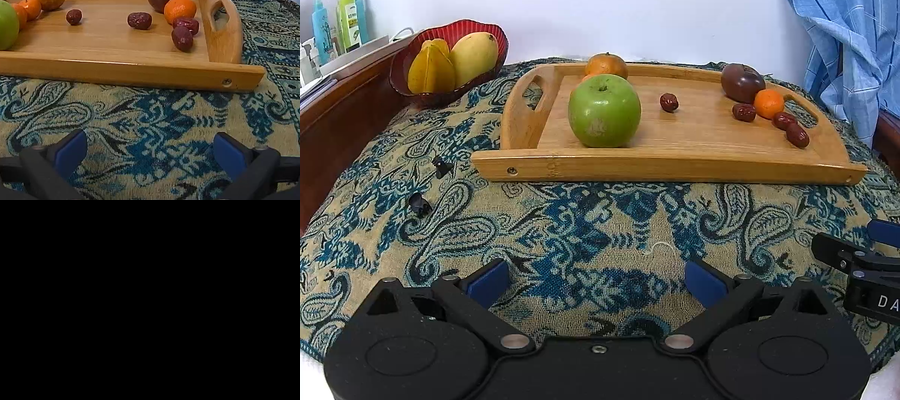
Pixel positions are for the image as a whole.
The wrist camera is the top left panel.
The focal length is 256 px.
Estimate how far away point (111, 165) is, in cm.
15.8
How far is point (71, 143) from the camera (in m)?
0.106
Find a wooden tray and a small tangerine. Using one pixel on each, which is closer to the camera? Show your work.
Wooden tray: pixel (99, 68), depth ≈ 21.0 cm
Small tangerine: pixel (181, 8), depth ≈ 29.6 cm
Compare the depths: 21.0 < 29.6
Answer: wooden tray
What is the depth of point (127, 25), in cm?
31.5
